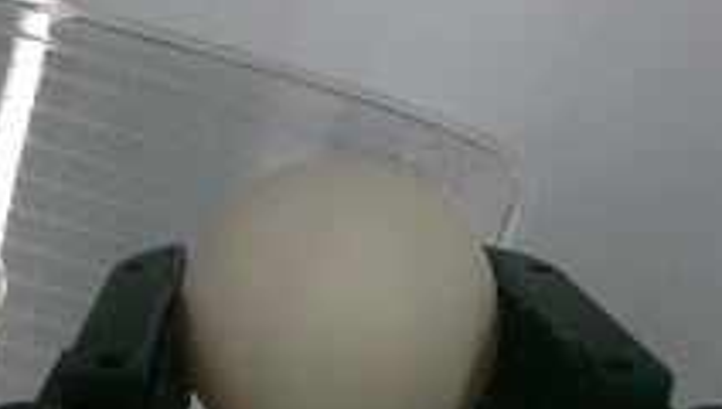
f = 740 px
the cream-white ball @ (x=335, y=315) distance from viewpoint:
7.4 centimeters.
pixel (x=539, y=80) distance to camera:
22.8 centimeters.
farther one between pixel (x=362, y=369) and pixel (x=83, y=305):
Pixel (x=83, y=305).
camera proximity pixel (x=624, y=400) vs pixel (x=567, y=28):
Pixel (x=624, y=400).
pixel (x=15, y=342) depth estimate:
22.1 centimeters.
depth to pixel (x=669, y=11):
22.9 centimeters.
pixel (x=624, y=400) / the cream-white ball @ (x=335, y=315) distance:
2.7 centimeters.
